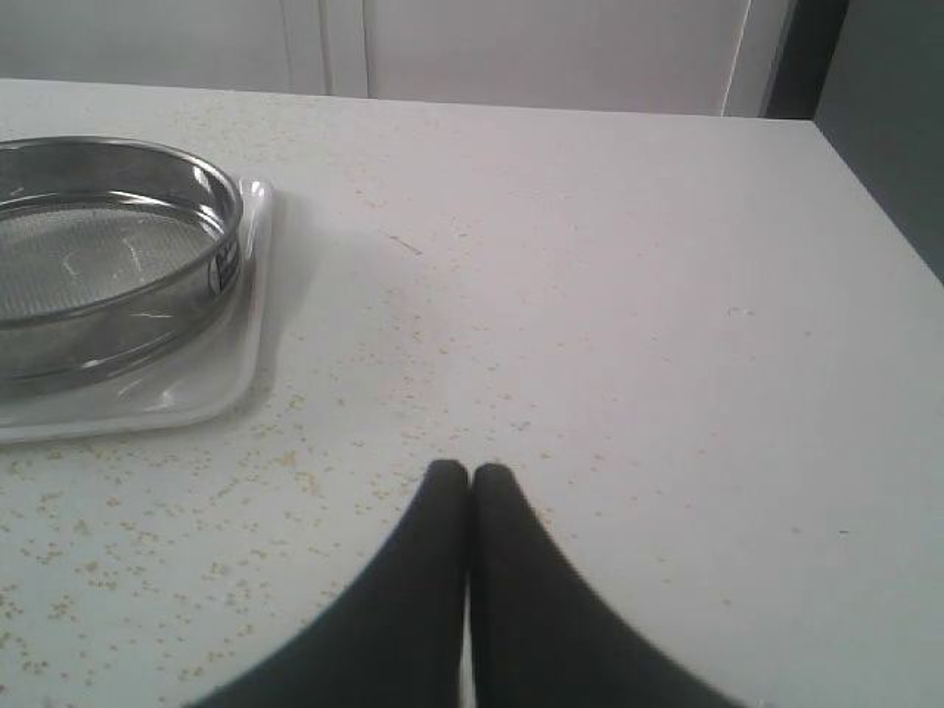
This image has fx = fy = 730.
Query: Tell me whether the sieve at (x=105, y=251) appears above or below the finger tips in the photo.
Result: above
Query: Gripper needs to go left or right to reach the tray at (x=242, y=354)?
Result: left
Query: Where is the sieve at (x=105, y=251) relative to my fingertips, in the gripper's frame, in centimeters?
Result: left 22.2 cm, down 4.5 cm and forward 34.3 cm
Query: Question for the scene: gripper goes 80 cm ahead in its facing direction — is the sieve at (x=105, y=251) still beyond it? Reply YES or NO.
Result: NO
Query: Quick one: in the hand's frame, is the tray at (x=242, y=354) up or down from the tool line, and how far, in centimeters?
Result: down 7.6 cm
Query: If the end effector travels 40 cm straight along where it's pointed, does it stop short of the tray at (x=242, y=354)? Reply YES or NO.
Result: NO
